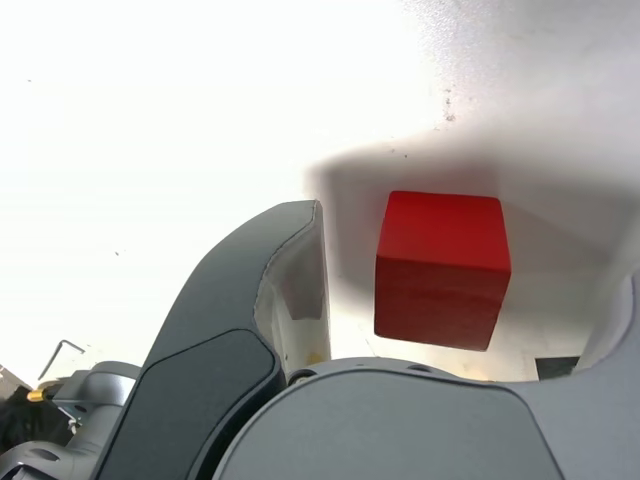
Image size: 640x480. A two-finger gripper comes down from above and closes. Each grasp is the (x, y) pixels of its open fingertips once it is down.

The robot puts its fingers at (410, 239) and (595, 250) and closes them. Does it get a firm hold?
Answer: No

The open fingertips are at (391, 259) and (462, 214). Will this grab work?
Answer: No

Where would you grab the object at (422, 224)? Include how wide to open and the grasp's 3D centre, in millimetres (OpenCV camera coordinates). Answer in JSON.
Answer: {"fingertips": [[356, 243], [525, 257]], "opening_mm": 63, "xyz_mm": [46, 4, 151]}

